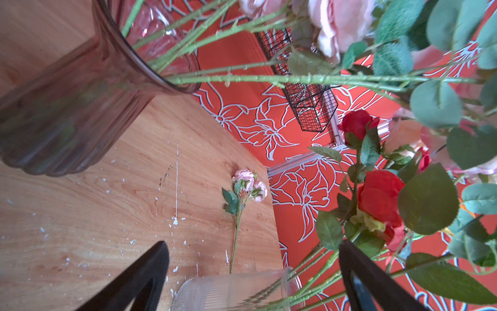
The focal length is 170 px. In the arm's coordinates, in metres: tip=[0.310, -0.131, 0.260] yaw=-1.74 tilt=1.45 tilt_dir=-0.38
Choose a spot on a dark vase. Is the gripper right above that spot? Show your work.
Dark vase: at (66, 114)
Going straight down, the gripper lands at: (37, 308)
Gap right in the image ~ -0.102 m (measured parallel to the ground, though from here the point appears right of the landing spot)
Gap up in the image ~ 0.107 m
Image right, in the arm's axes = (cos(yaw), sin(yaw)) = (cos(-1.74), sin(-1.74)) = (-0.168, -0.986)
Image up, in the arm's axes = (-sin(yaw), cos(yaw)) = (0.986, -0.168)
Move = gap right * image right + gap up * image up = -0.102 * (-0.168, -0.986) + 0.107 * (0.986, -0.168) = (0.123, 0.083) m
Goal = tip + move = (0.310, -0.131) + (0.123, 0.083) = (0.433, -0.048) m
Length of the move = sqrt(0.123**2 + 0.083**2) = 0.148 m
Lined up (within 0.02 m)? 0.148 >= 0.02, so no
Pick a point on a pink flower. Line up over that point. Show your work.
Pink flower: at (342, 17)
Going straight down, the gripper lands at: (37, 308)
Gap right in the image ~ -0.034 m (measured parallel to the ground, though from here the point appears right of the landing spot)
Gap up in the image ~ 0.132 m
Image right, in the arm's axes = (cos(yaw), sin(yaw)) = (cos(-1.74), sin(-1.74)) = (-0.168, -0.986)
Image up, in the arm's axes = (-sin(yaw), cos(yaw)) = (0.986, -0.168)
Move = gap right * image right + gap up * image up = -0.034 * (-0.168, -0.986) + 0.132 * (0.986, -0.168) = (0.136, 0.011) m
Goal = tip + move = (0.310, -0.131) + (0.136, 0.011) = (0.446, -0.120) m
Length of the move = sqrt(0.136**2 + 0.011**2) = 0.136 m
Lined up before the move (within 0.02 m)? 0.136 >= 0.02, so no
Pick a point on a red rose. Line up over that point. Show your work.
Red rose: at (356, 119)
Going straight down, the gripper lands at: (37, 308)
Gap right in the image ~ 0.125 m
Gap up in the image ~ 0.198 m
Image right, in the arm's axes = (cos(yaw), sin(yaw)) = (cos(-1.74), sin(-1.74)) = (-0.168, -0.986)
Image up, in the arm's axes = (-sin(yaw), cos(yaw)) = (0.986, -0.168)
Move = gap right * image right + gap up * image up = 0.125 * (-0.168, -0.986) + 0.198 * (0.986, -0.168) = (0.174, -0.157) m
Goal = tip + move = (0.310, -0.131) + (0.174, -0.157) = (0.484, -0.288) m
Length of the move = sqrt(0.174**2 + (-0.157)**2) = 0.234 m
Lined up before the move (within 0.02 m)? 0.234 >= 0.02, so no
